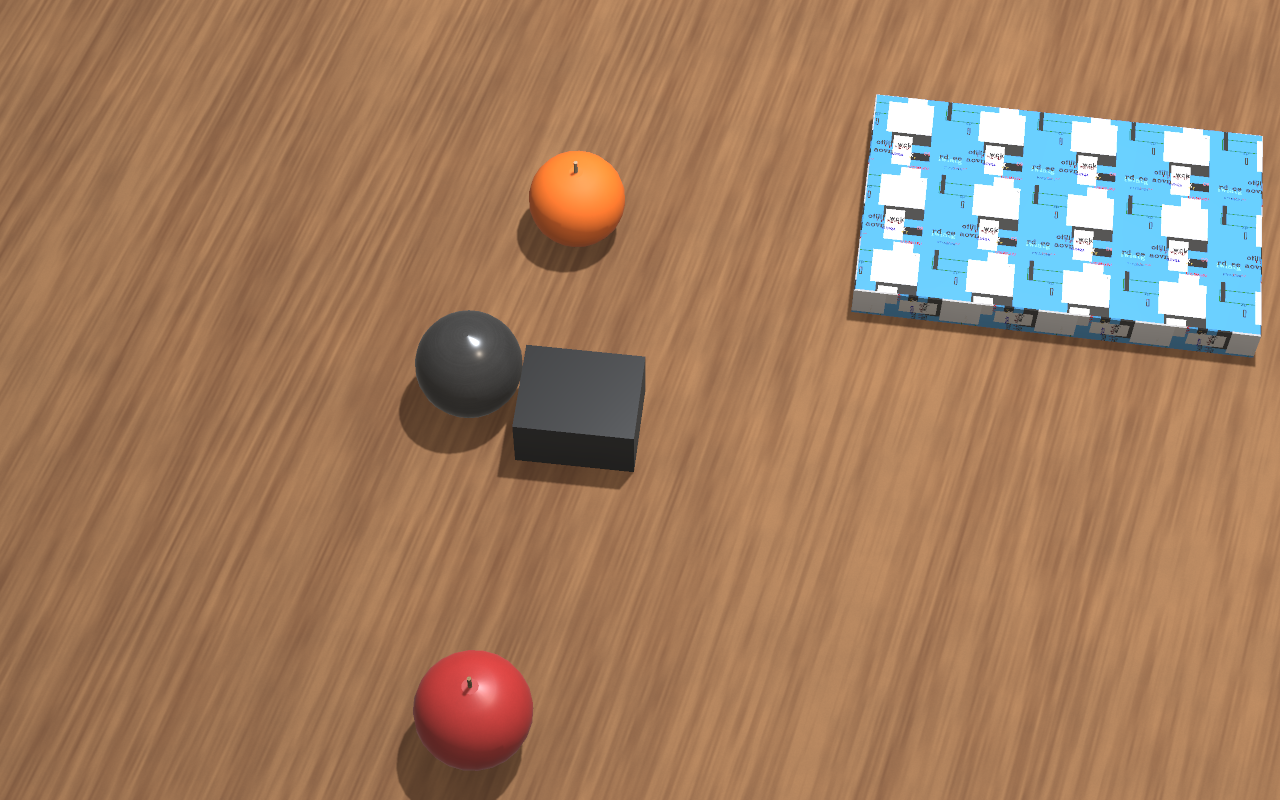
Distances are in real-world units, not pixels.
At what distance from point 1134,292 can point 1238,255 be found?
0.075m

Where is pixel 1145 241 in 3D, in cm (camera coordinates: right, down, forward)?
(32.5, -10.2, 160.4)

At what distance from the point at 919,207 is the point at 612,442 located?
269mm

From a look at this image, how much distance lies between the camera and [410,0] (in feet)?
5.727

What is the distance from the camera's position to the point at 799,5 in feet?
5.719

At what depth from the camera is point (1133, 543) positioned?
1.517 m

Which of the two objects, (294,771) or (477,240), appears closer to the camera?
(294,771)

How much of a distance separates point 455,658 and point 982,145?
0.512 m

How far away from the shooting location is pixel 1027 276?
62.58 inches

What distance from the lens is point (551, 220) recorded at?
159.6 centimetres

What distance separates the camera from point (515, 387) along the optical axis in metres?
1.539

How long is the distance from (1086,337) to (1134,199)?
0.333 ft

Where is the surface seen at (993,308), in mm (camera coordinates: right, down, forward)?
(224, -58, 1580)

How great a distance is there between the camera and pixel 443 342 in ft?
4.981

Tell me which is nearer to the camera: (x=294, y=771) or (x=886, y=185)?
(x=294, y=771)

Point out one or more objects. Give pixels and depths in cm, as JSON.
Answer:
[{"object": "ball", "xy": [468, 364], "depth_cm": 151.2}]

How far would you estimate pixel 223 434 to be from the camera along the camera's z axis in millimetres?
1558

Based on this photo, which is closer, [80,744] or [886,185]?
[80,744]
